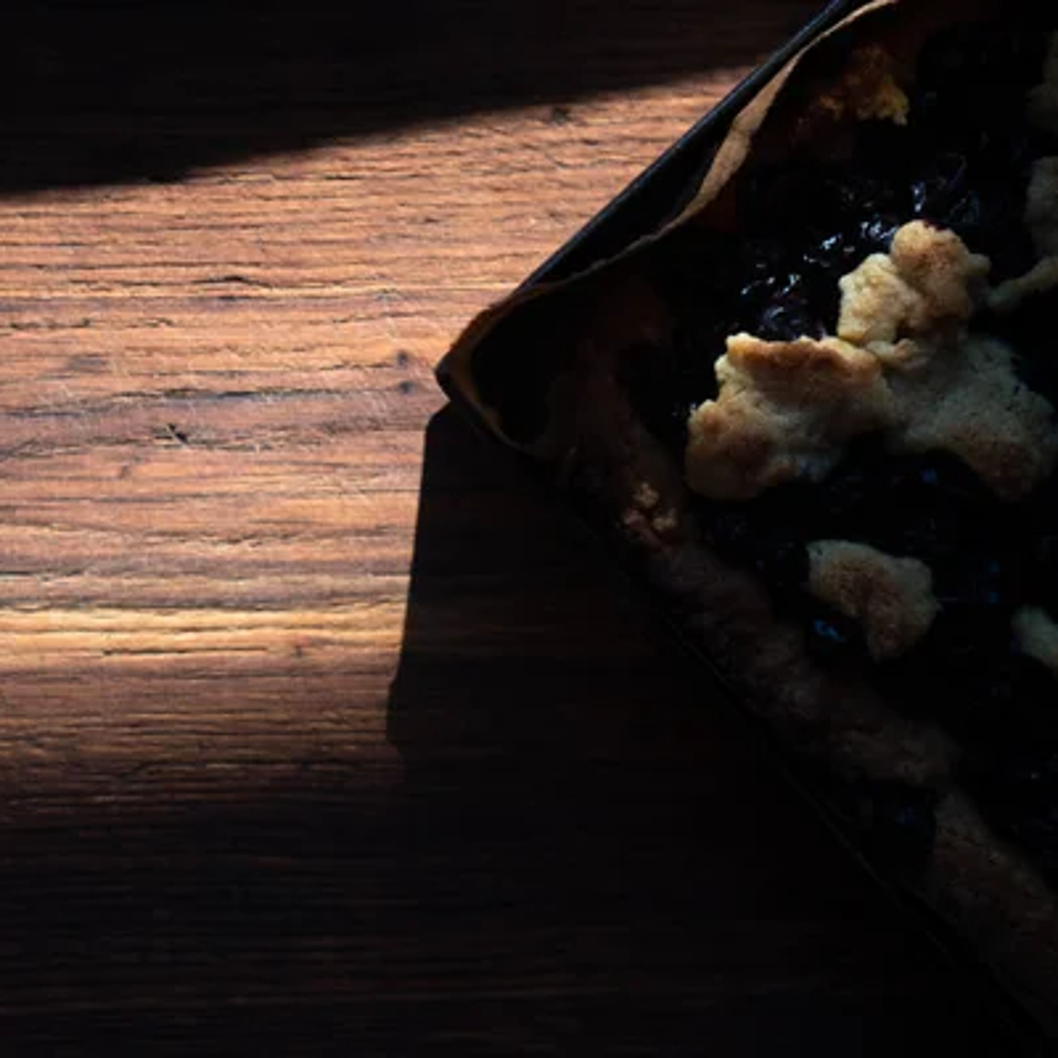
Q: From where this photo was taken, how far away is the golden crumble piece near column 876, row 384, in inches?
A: 14.7 inches.
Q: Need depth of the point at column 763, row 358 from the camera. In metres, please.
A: 0.370 metres.
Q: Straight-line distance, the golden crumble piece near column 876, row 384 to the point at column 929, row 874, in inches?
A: 3.3 inches.
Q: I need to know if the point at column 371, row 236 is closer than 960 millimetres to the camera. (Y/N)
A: Y.
